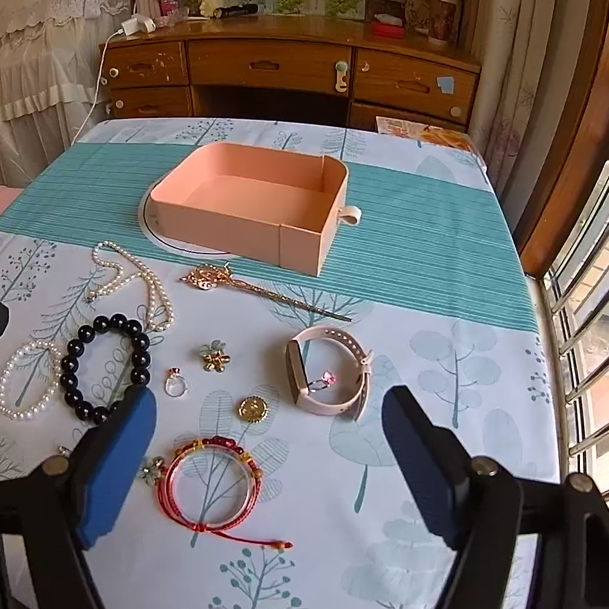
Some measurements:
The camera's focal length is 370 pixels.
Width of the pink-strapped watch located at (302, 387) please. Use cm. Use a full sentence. To grasp the pink-strapped watch located at (302, 387), the gripper must open about 5.8 cm.
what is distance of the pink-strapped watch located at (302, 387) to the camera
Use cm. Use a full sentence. Seen from the camera, the pink-strapped watch located at (302, 387) lies at a depth of 23.4 cm.
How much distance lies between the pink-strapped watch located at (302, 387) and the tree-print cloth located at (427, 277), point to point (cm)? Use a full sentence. The estimated distance from the tree-print cloth located at (427, 277) to the pink-strapped watch located at (302, 387) is 17.2 cm.
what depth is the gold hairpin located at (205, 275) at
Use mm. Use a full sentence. The range from the camera to the gold hairpin located at (205, 275) is 323 mm.
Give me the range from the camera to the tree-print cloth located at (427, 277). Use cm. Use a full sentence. The range from the camera to the tree-print cloth located at (427, 277) is 32.4 cm.
